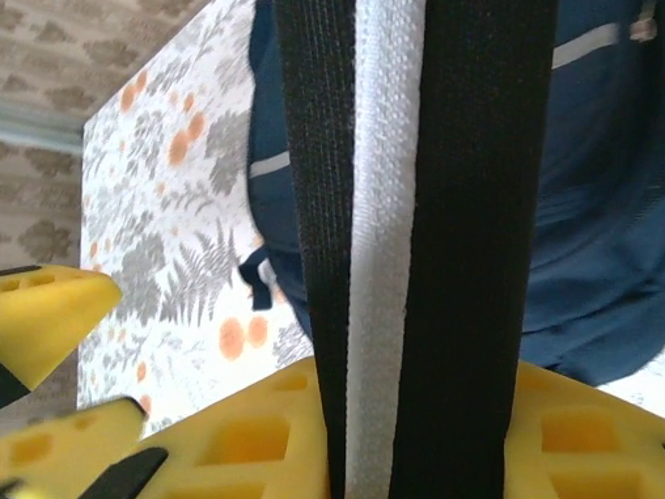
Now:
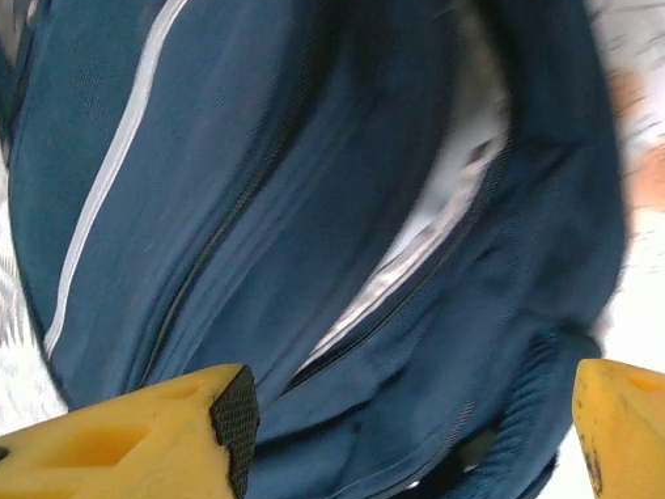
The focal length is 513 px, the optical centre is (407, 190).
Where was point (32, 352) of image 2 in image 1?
[195, 334]
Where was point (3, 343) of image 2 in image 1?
[172, 320]
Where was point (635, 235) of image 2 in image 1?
out of view
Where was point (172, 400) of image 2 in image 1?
on the gripper
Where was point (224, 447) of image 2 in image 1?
on the gripper
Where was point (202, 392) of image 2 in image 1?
on the gripper
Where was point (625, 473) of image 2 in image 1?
on the gripper
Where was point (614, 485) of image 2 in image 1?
on the gripper
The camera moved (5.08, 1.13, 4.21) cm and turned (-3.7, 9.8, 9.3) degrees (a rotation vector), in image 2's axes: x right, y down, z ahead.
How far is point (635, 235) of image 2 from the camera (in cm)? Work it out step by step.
Match in image 1: out of view, so can't triangulate
Depth ≈ 20.1 cm
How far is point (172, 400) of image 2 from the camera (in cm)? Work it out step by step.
Match in image 1: it moves with the camera, so can't triangulate
Depth ≈ 7.5 cm
